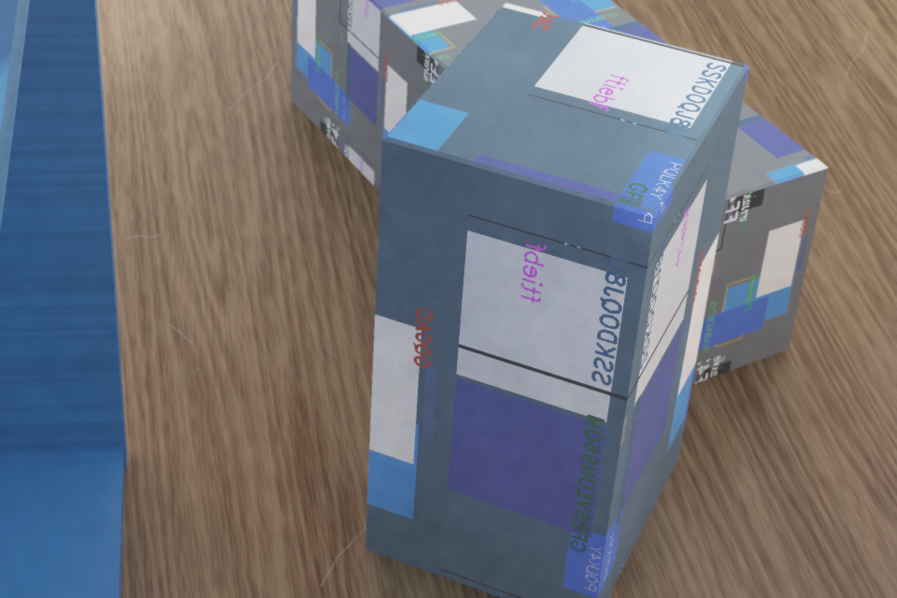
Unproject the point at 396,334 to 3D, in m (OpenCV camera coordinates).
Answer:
(-0.012, 0.009, 0.442)

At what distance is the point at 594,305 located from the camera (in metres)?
0.41

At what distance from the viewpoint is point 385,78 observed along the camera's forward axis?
596mm

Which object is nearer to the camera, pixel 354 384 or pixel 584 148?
pixel 584 148

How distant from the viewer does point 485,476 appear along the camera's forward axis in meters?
0.46

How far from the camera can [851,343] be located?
57.3 cm

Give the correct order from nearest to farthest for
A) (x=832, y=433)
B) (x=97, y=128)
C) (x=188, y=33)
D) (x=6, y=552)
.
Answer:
(x=97, y=128)
(x=6, y=552)
(x=832, y=433)
(x=188, y=33)

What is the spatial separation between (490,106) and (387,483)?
0.351ft

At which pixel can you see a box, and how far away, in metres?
[542,300], 0.417 metres

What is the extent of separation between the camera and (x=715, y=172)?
445mm

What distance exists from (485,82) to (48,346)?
0.14 m

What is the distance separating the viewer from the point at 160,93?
2.188ft

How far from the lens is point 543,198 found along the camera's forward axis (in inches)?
15.80

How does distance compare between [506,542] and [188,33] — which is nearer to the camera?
[506,542]

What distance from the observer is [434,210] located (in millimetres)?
416

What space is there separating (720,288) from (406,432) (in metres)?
0.12

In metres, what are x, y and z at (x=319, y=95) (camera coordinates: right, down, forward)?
(-0.046, -0.072, 0.645)

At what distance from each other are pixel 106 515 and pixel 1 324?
0.188 feet
